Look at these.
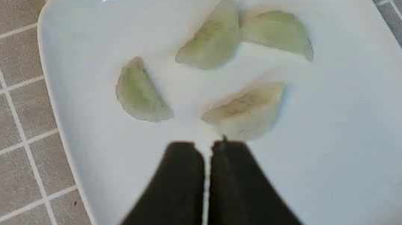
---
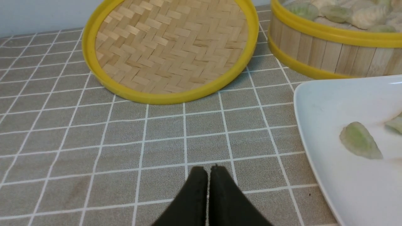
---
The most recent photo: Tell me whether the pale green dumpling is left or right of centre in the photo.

right

